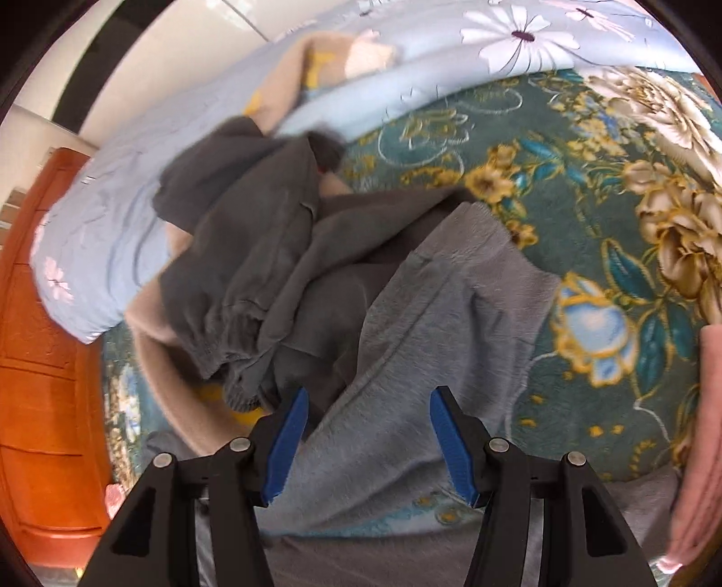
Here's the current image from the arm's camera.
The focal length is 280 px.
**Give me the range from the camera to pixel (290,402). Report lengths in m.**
Roughly 0.099 metres.

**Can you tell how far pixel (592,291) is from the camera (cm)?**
Estimated at 15.5 centimetres.

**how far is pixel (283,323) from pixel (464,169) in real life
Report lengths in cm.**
Roughly 20.8 centimetres.

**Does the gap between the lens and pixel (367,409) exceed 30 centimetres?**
No

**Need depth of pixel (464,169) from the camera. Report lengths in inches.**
8.7 inches or so.

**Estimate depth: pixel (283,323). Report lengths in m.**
Its depth is about 0.191 metres.

